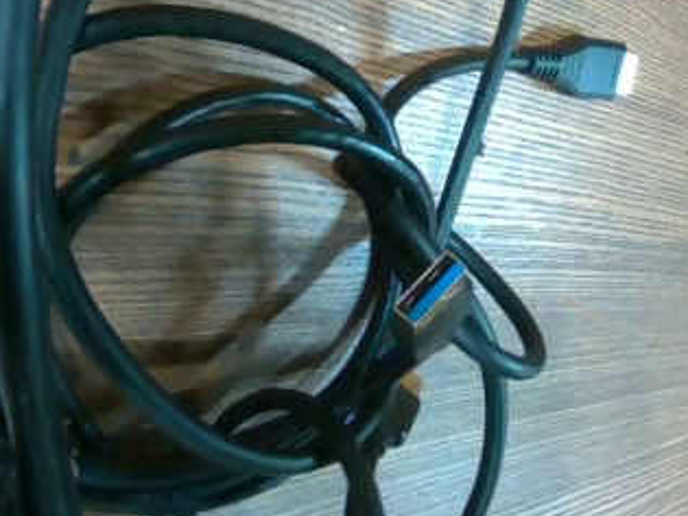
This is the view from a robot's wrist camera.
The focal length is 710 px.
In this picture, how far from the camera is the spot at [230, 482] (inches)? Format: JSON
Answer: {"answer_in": 6.6}
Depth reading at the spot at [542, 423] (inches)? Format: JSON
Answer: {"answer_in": 11.7}
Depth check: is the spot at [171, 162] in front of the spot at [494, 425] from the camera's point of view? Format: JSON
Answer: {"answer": true}
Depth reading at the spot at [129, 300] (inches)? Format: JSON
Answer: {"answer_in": 6.6}
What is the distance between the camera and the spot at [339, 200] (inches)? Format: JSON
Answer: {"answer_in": 7.7}
